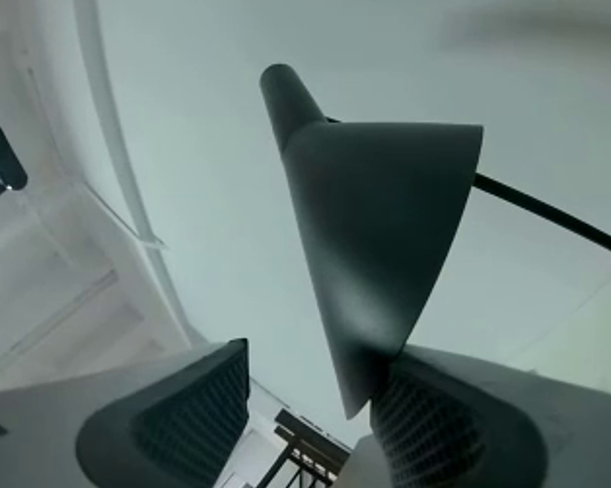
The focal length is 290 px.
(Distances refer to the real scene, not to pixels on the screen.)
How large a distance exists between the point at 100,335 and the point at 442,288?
3923 mm

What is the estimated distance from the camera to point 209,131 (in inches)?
23.51

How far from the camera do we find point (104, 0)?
53.4 cm

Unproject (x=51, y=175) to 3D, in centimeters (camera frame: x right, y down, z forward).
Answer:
(-170.9, -40.1, 158.0)

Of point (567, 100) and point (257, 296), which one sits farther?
point (257, 296)

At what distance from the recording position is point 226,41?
0.422 metres

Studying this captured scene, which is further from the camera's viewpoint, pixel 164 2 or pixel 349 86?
pixel 164 2

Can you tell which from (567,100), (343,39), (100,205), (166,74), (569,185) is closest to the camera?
(567,100)

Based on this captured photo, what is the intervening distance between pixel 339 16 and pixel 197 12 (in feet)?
0.970

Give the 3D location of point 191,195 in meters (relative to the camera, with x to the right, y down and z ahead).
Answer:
(-0.337, -0.138, 0.827)

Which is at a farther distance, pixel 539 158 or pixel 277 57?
pixel 277 57

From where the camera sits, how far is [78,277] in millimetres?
2381

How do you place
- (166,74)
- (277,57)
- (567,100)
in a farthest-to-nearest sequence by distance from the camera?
(166,74) → (277,57) → (567,100)

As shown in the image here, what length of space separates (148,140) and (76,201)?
1.701 m

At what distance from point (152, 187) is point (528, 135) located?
42.49 inches

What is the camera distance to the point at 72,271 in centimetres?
230.8

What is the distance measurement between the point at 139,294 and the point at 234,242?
2.237 metres

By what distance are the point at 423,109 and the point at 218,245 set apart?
0.746 meters

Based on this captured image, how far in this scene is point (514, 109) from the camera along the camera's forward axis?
0.858ft

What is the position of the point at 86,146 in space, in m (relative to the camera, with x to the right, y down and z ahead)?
(-0.967, -0.398, 1.069)

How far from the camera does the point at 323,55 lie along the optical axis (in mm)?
349

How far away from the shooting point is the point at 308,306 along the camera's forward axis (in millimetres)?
803

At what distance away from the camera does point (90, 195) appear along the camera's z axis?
4.897 feet
